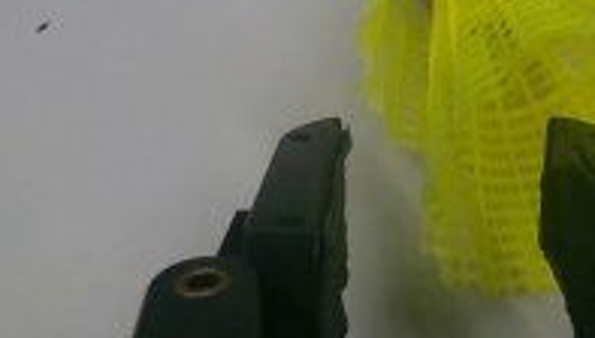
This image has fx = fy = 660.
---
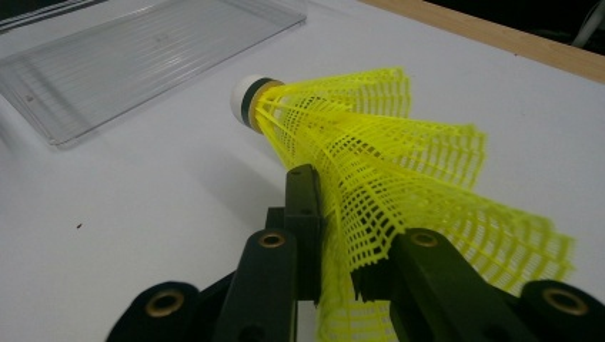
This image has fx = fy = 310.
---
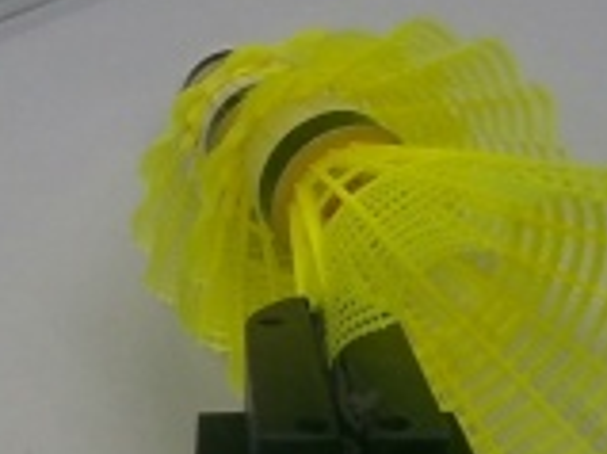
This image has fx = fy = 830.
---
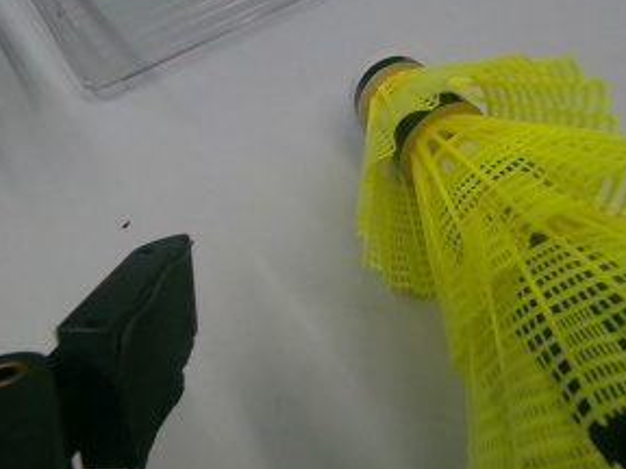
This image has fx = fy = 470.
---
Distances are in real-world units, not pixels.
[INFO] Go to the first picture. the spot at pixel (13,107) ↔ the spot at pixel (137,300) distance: 2.2 inches
